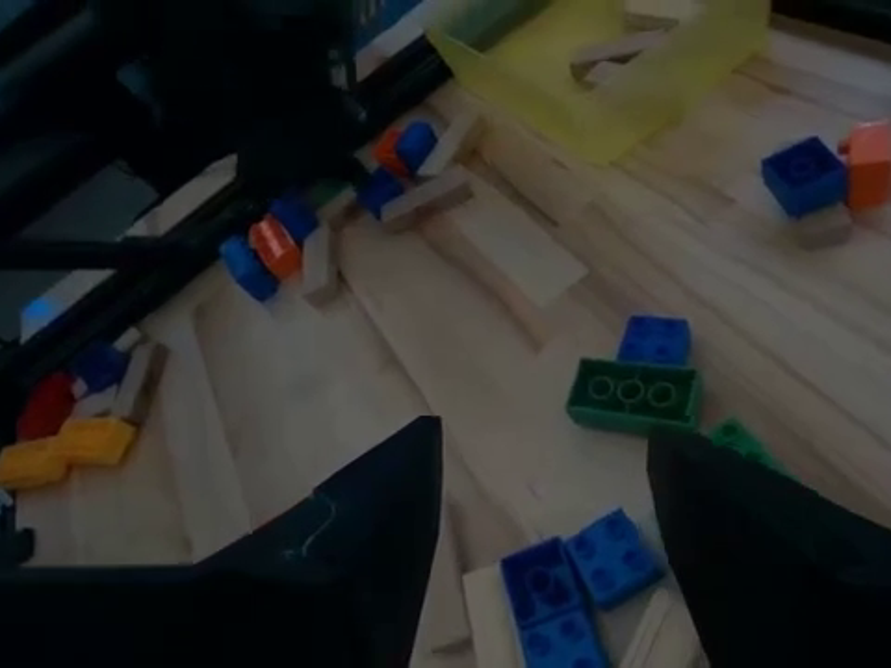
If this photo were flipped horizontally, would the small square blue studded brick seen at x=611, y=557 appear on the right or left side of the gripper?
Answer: left
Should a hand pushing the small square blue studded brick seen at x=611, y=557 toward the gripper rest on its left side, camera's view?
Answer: no
